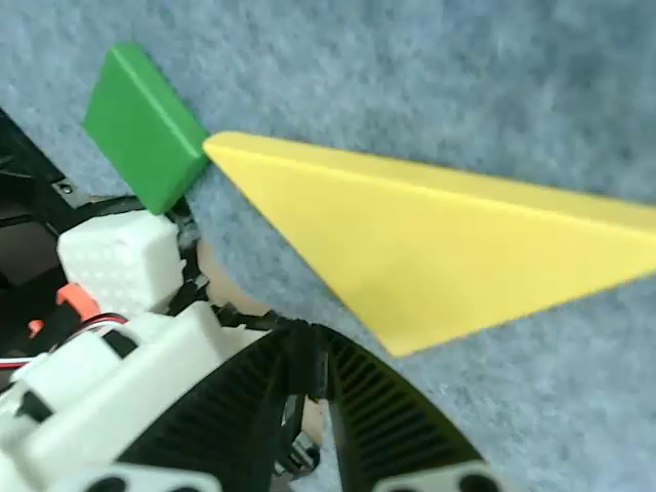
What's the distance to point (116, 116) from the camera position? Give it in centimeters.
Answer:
Close to 13.2 cm.
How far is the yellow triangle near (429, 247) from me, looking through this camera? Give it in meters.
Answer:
That's 0.102 m.
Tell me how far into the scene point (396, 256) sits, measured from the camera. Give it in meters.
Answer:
Around 0.109 m.
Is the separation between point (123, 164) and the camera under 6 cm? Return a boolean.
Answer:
False
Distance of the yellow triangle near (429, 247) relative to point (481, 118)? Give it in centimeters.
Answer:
That's roughly 2.9 cm.
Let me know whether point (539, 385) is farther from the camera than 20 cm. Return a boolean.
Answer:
False
